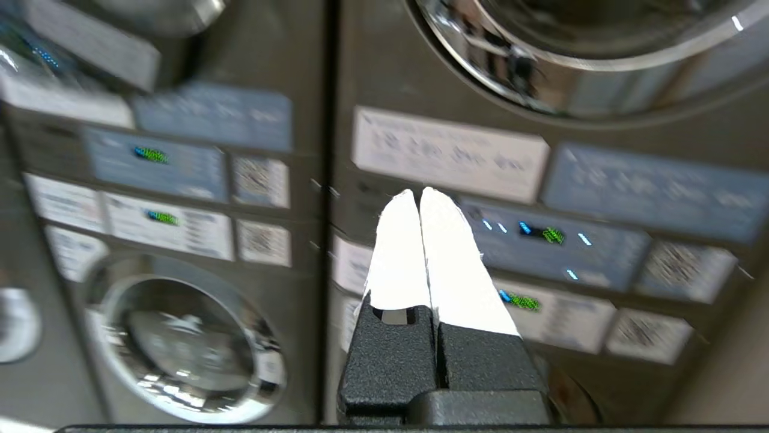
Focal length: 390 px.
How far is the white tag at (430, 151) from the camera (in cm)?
57.9
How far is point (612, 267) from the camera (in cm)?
59.7
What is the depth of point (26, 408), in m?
1.255
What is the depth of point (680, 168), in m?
0.515
